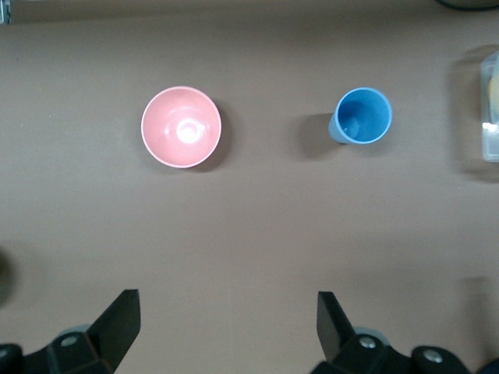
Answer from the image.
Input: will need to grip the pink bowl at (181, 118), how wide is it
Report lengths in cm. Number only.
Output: 13.5
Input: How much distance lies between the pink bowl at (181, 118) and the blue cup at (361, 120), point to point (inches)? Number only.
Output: 12.6
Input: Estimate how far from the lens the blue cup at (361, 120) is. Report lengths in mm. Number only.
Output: 529
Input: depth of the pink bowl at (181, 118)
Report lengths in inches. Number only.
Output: 21.4
